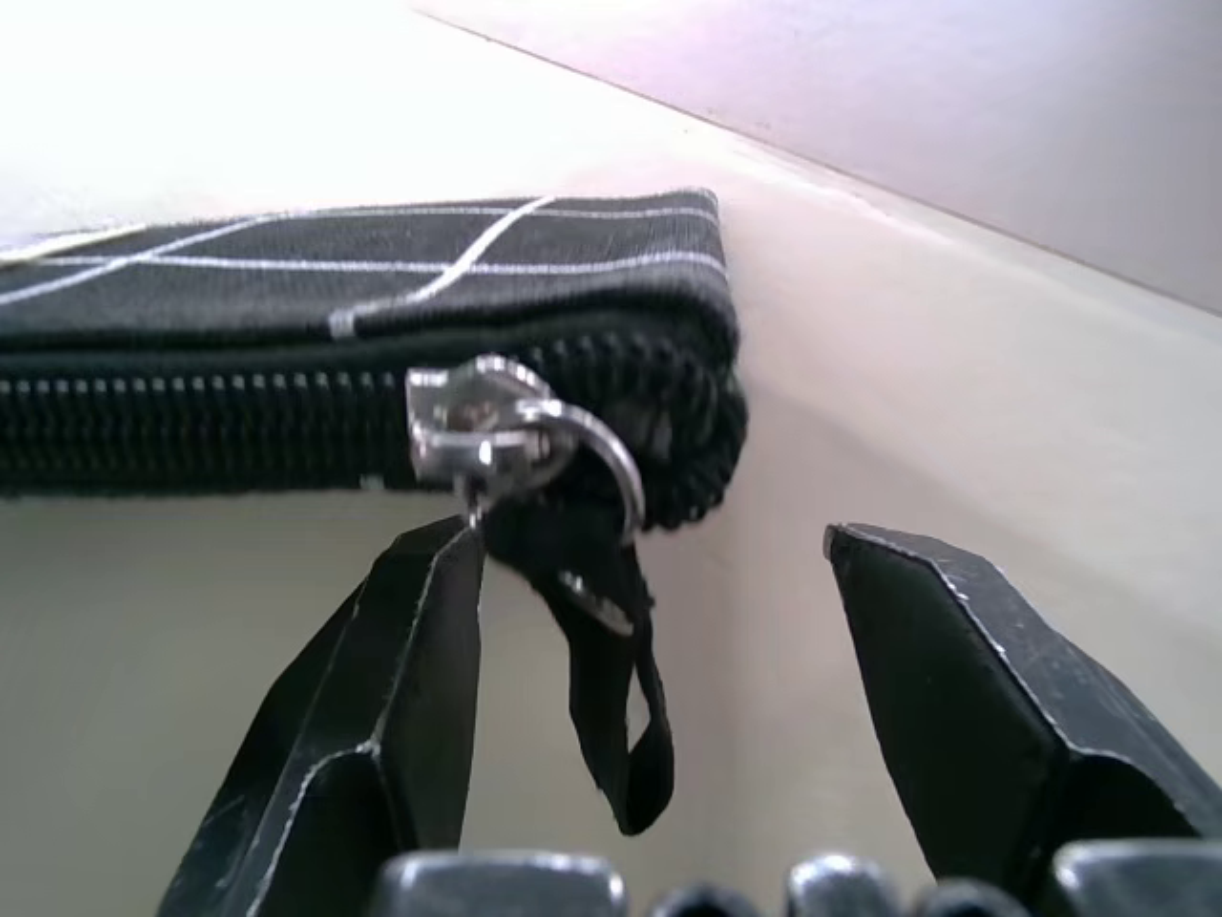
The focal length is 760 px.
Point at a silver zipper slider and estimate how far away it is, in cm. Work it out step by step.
Position in the image: (478, 430)
Opposite edges: (407, 423), (635, 462)
Span in the image = √((635 − 407)² + (462 − 423)²) = 231 px
Real span ≈ 2.5 cm
Depth = focal length × real span / span in the image = 760 × 2.5 / 231 = 8.2 cm
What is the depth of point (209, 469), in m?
0.086
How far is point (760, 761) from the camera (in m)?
0.092
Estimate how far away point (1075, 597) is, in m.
0.116
